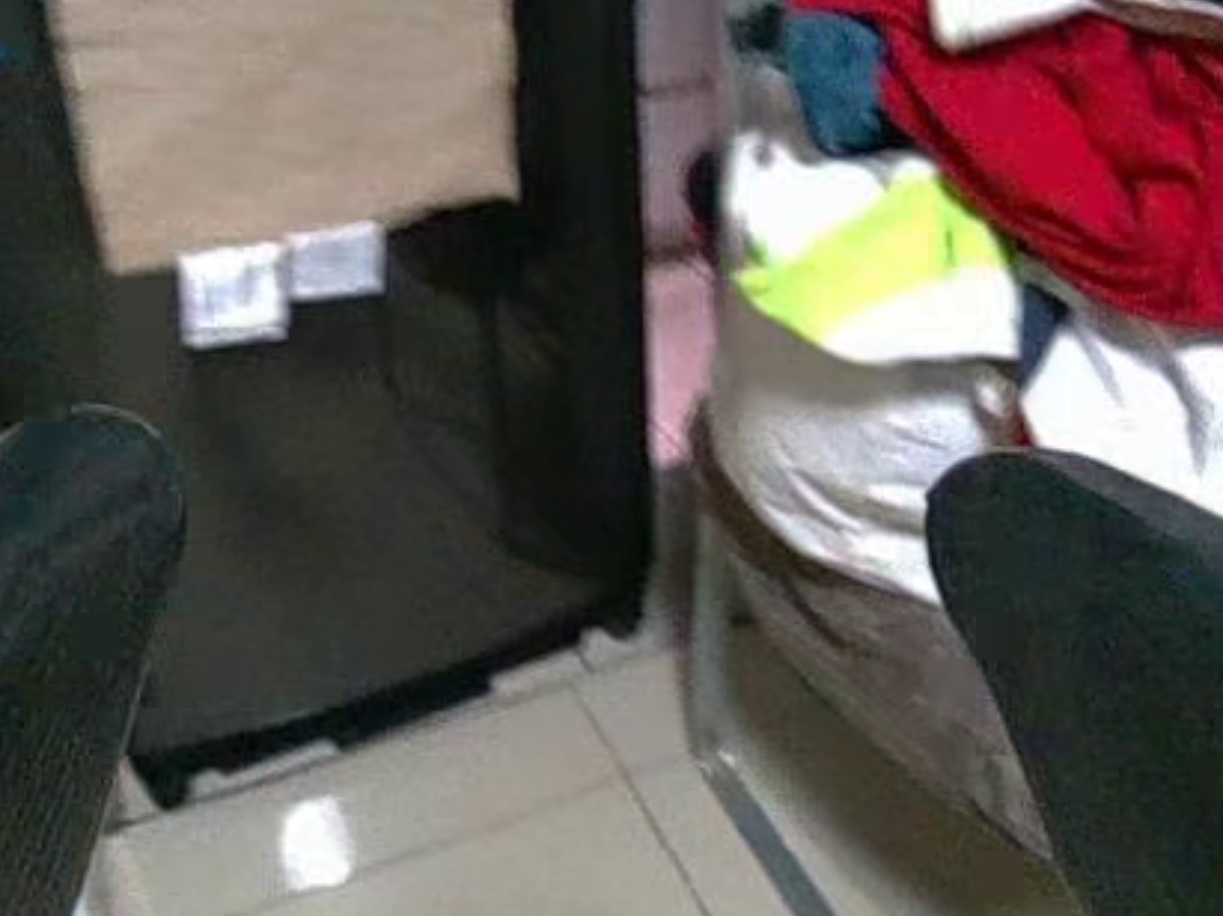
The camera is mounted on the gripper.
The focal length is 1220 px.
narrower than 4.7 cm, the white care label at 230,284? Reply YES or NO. NO
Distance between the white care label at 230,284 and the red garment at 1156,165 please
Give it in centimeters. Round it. ~57 cm
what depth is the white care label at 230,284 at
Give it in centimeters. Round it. ~84 cm
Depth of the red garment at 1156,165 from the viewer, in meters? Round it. ~0.48 m
